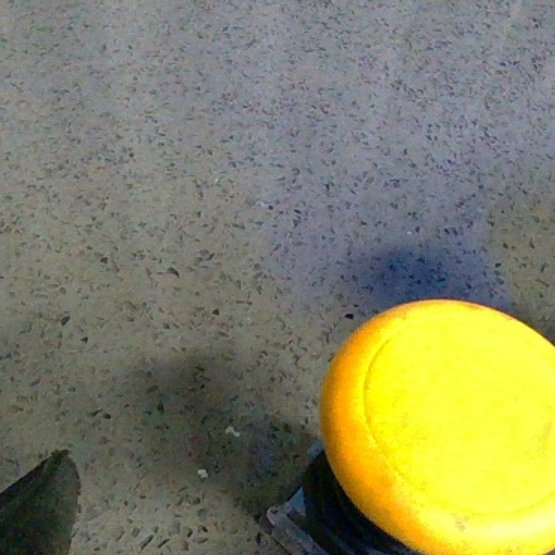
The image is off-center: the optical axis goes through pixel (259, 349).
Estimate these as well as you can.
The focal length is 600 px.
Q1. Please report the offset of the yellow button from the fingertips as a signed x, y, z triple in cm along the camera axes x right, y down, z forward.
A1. (1.7, -1.2, -2.6)

